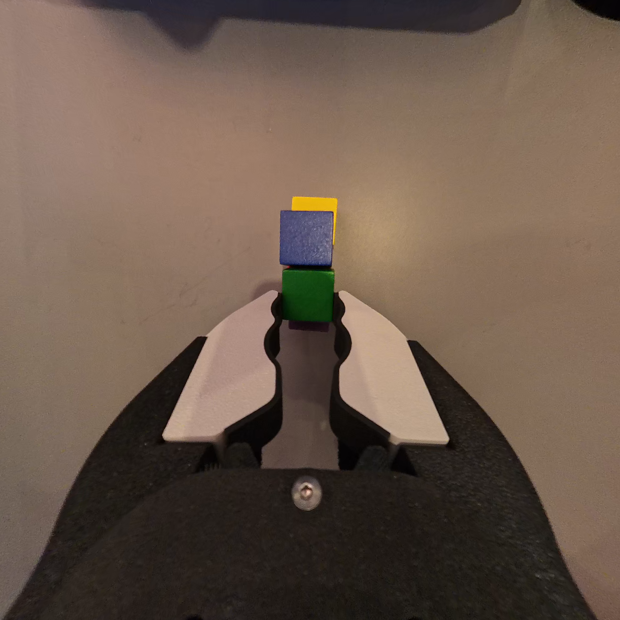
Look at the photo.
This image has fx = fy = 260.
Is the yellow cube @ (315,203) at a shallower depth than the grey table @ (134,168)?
Yes.
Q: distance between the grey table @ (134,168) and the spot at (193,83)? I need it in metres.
Roughly 0.07 metres.
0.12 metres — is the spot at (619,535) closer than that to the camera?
No.
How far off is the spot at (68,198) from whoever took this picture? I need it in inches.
Roughly 7 inches.
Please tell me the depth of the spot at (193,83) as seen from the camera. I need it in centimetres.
Roughly 16 centimetres.
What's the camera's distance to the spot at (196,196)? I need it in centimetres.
Roughly 17 centimetres.
